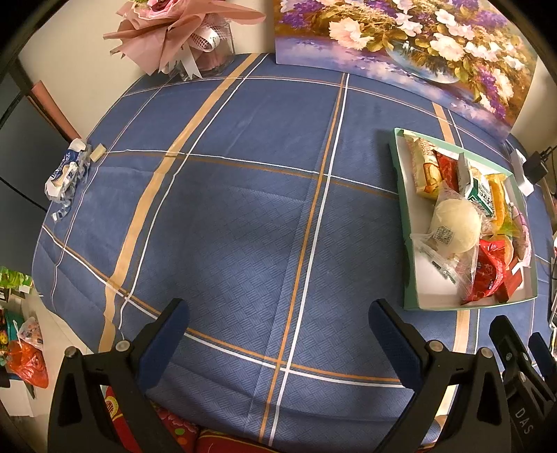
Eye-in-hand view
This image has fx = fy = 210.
What's the depth to the surface at 127,313?
Approx. 20.3 cm.
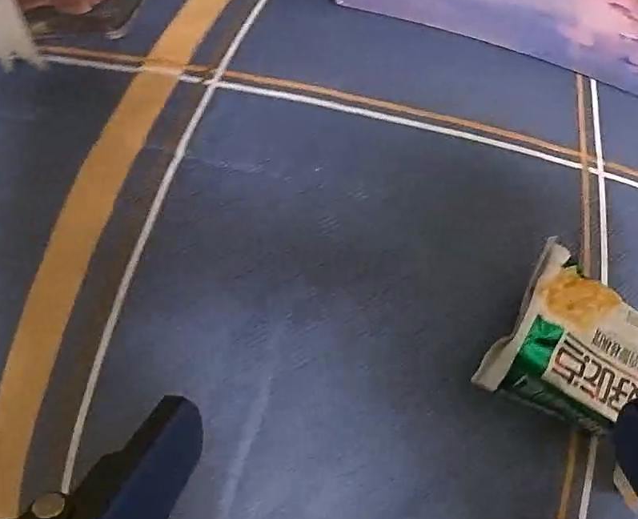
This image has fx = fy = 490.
What's the depth to the surface at 353,363?
Approx. 18.1 cm.
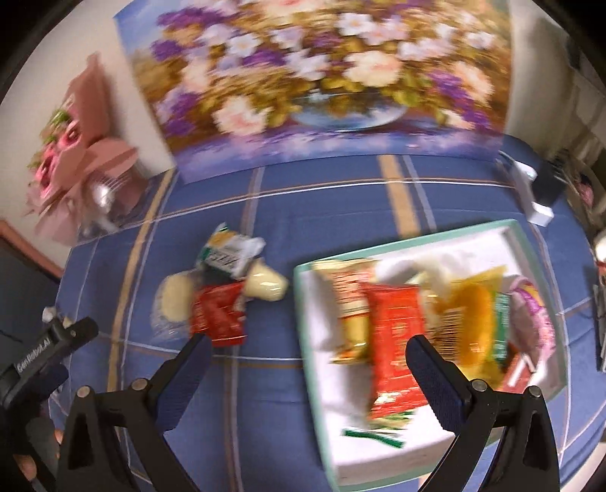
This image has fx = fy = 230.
What's the depth to the surface at 343,267?
Approx. 21.9 cm.
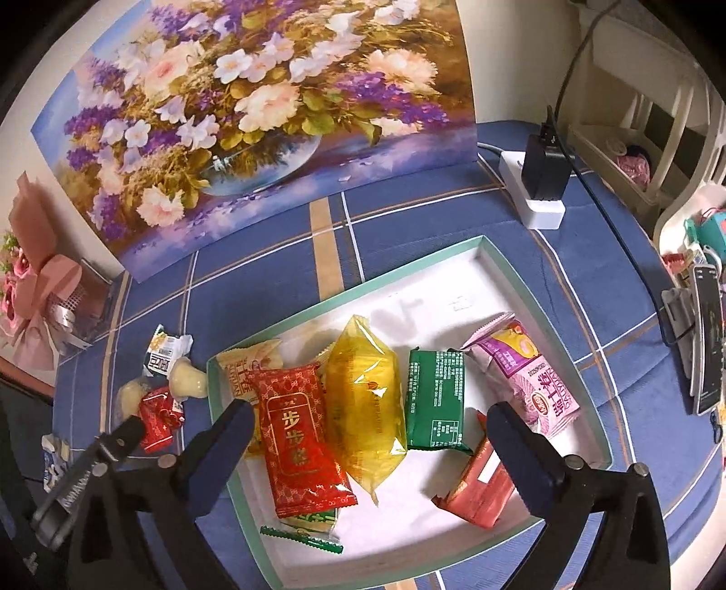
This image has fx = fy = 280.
What's the depth to the surface at 491,337?
Approx. 18.7 cm.
